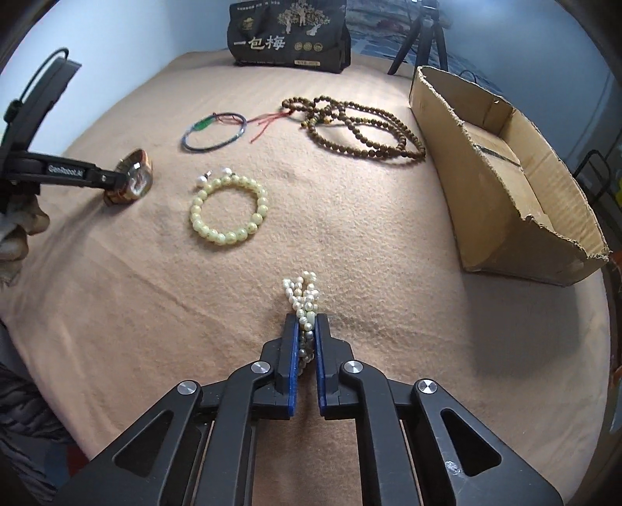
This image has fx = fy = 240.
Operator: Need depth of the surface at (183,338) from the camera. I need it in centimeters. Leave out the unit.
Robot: 12.0
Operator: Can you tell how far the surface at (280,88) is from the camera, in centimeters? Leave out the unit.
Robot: 26.9
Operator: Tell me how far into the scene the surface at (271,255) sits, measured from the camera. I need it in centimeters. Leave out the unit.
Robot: 14.5
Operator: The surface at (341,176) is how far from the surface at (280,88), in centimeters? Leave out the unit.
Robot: 20.5
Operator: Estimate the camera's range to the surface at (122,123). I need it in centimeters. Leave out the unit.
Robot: 26.0
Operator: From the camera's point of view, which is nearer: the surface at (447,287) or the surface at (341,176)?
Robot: surface at (447,287)
